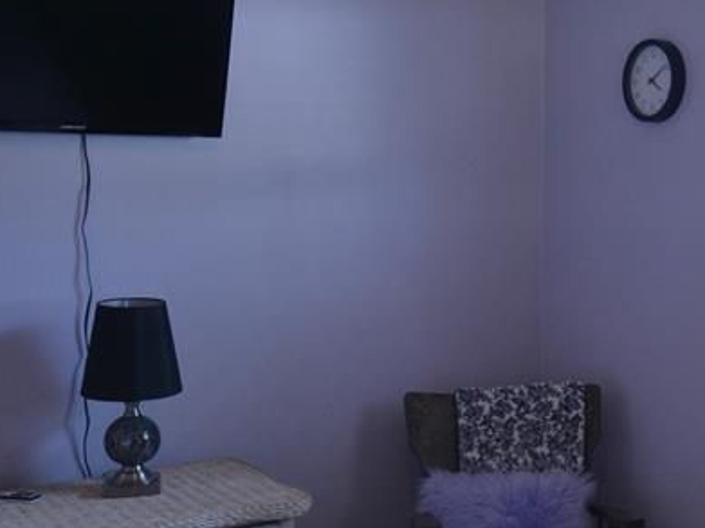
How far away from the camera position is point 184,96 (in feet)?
10.8

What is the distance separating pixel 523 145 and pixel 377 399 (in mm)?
984

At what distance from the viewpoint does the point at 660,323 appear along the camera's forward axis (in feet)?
11.0

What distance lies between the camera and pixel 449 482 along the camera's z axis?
3265 millimetres

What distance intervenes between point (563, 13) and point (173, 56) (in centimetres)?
130

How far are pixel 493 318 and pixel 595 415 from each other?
54 cm

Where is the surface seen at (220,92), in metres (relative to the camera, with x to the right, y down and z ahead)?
(-0.35, -0.48, 3.32)

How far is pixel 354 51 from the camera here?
3.56 metres

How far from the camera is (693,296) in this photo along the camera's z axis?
10.5 ft

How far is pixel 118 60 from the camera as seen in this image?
3.19 meters

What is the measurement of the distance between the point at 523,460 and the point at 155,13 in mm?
1639

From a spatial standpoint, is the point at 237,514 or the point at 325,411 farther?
the point at 325,411

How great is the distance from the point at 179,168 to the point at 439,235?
0.86m

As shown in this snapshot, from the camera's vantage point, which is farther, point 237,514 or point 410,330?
point 410,330

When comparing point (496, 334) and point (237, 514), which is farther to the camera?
point (496, 334)

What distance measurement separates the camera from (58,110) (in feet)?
10.3

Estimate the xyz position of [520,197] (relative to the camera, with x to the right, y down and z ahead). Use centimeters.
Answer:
(57, -23, 385)

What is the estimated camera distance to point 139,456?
122 inches

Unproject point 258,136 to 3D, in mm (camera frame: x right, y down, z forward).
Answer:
(-262, -375, 3444)

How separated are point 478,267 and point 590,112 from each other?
633 mm

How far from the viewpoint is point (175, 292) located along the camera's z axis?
3.36 m
